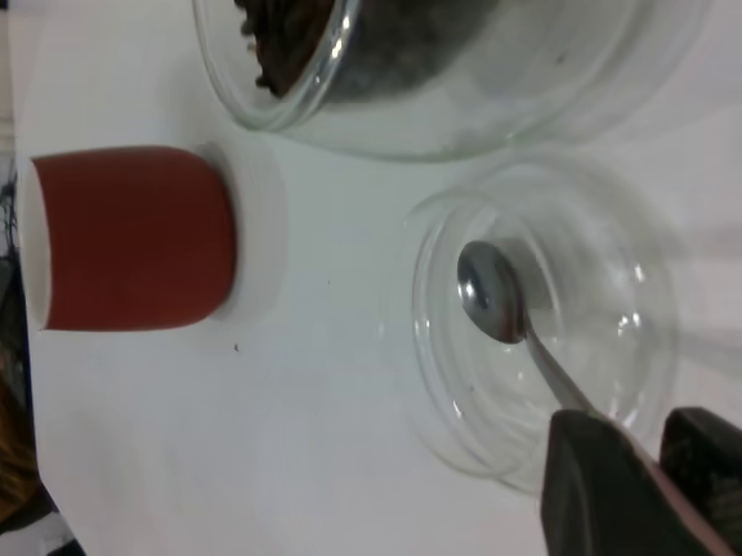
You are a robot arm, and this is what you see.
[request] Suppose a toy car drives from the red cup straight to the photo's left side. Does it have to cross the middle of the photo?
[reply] no
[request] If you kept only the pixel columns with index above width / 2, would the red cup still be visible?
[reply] no
